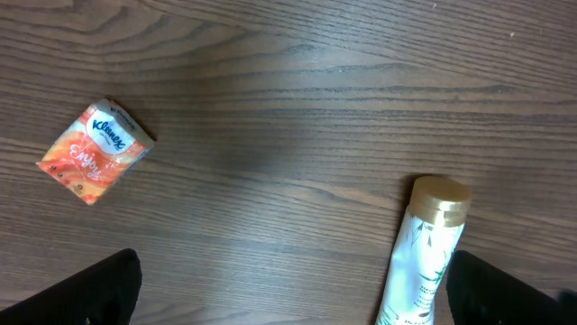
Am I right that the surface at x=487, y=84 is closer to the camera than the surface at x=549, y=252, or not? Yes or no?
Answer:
Yes.
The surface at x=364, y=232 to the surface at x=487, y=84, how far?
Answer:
17.9 cm.
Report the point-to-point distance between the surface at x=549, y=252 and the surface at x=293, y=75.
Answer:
34.6 cm.
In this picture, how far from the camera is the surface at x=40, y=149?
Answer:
25.6 cm.
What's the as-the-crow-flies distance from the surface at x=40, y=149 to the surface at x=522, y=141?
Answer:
44.7 cm.
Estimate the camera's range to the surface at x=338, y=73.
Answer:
25.0 cm.
